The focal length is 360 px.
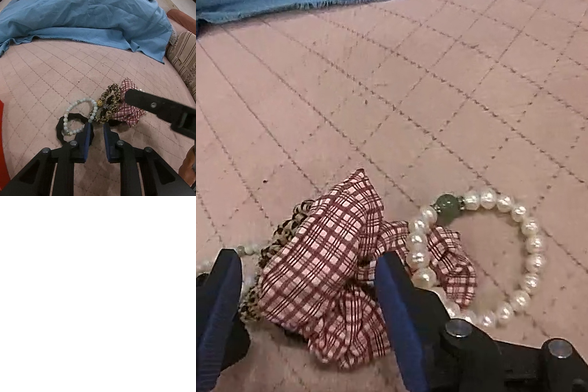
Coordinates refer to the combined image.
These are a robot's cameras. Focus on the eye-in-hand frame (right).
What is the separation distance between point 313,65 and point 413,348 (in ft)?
0.753

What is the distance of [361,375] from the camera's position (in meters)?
0.150

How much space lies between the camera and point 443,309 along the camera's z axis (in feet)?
0.324

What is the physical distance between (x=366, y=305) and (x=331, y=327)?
0.056 feet

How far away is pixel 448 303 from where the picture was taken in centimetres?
14.9

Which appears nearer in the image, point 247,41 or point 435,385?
point 435,385

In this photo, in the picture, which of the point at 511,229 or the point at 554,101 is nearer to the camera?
the point at 511,229

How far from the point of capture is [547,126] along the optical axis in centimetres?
18.3

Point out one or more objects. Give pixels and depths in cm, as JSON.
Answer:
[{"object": "plaid scrunchie", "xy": [330, 275], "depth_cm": 13.2}]

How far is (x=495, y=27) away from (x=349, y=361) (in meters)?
0.225

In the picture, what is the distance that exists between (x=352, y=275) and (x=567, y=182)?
0.116m

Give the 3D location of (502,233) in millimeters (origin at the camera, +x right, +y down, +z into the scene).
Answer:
(54, 18, 166)

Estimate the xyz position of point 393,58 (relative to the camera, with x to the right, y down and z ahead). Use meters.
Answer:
(0.004, -0.095, 0.236)

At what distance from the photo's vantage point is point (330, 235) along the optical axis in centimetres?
13.4

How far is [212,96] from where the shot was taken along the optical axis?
0.904 ft

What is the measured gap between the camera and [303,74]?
9.98 inches

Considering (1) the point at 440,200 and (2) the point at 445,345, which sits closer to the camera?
(2) the point at 445,345

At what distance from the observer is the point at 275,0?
12.30 inches
